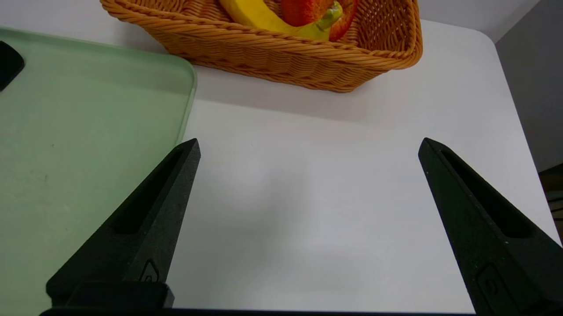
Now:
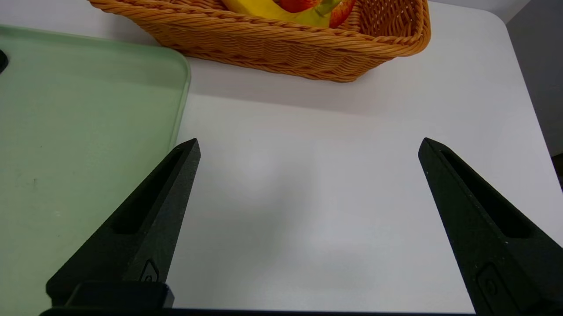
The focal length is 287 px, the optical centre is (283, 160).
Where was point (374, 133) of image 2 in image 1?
[369, 141]
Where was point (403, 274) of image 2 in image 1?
[395, 275]
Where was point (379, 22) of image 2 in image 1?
[375, 37]
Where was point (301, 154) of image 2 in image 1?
[300, 159]
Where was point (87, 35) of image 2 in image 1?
[99, 42]
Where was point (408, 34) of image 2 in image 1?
[402, 49]
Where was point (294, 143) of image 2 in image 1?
[293, 148]
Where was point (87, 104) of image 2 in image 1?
[97, 106]
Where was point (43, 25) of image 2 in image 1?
[58, 31]
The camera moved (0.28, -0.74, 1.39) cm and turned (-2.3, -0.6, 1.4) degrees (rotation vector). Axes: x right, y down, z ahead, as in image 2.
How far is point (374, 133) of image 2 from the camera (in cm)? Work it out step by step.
In image 1: (369, 141)
Lens distortion: small
With the camera's turn undone = (369, 141) rotated by (2.3, 0.6, -1.4) degrees = (372, 127)
Parallax in y = 127 - 133 = -6 px, too small to triangulate
Depth by eye ≈ 30.4 cm
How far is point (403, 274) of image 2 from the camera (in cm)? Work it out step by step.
In image 1: (395, 275)
Lens distortion: small
With the camera's turn undone = (395, 275) rotated by (2.3, 0.6, -1.4) degrees = (399, 260)
Parallax in y = 260 - 274 = -14 px
Pixels from centre = 260 - 160 = 100 px
Depth = (focal length · move down - pixels from centre · move ahead) / parallax = (287 · (-0.74) - 100 · 1.39) / (-14) = (-212.38 - 139) / (-14) = -351.38 / (-14) = 25.1 cm
